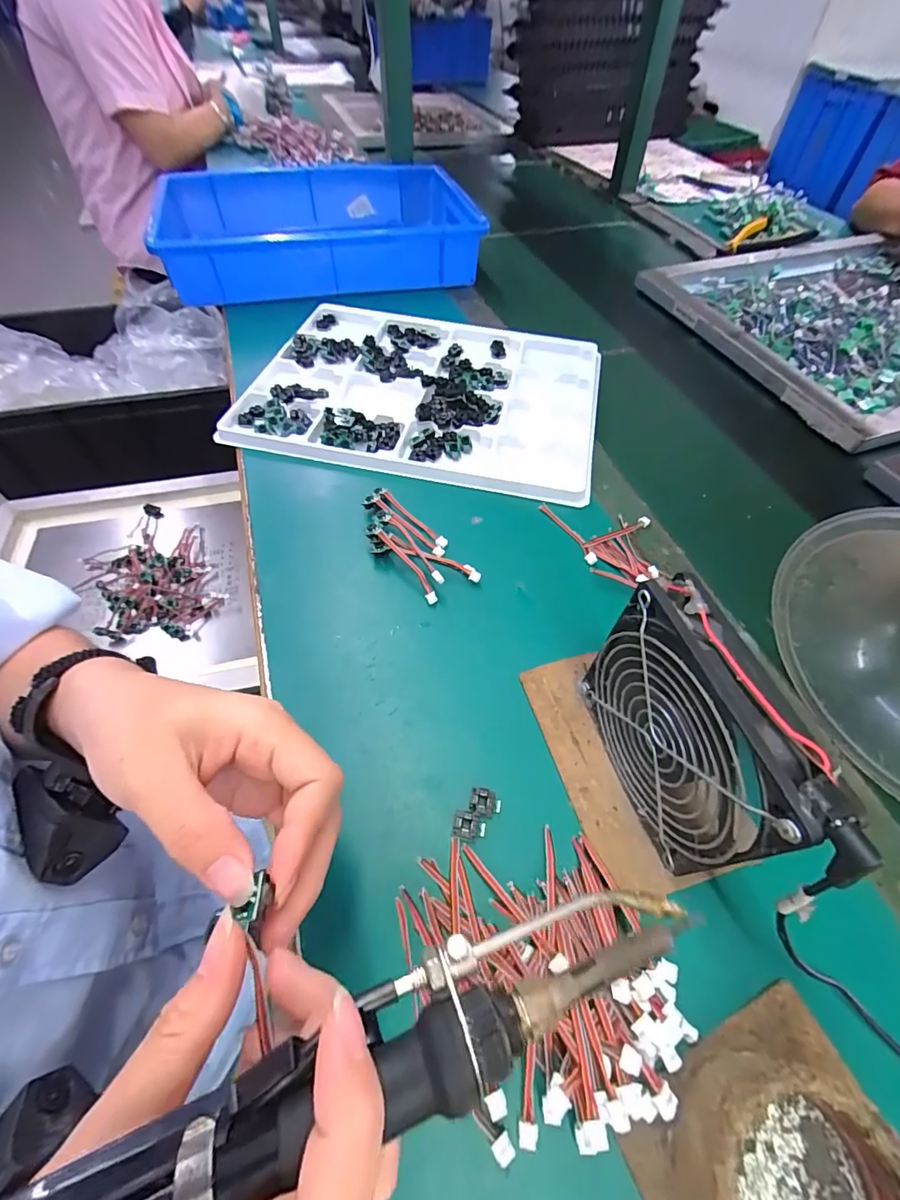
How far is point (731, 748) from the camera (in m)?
0.22
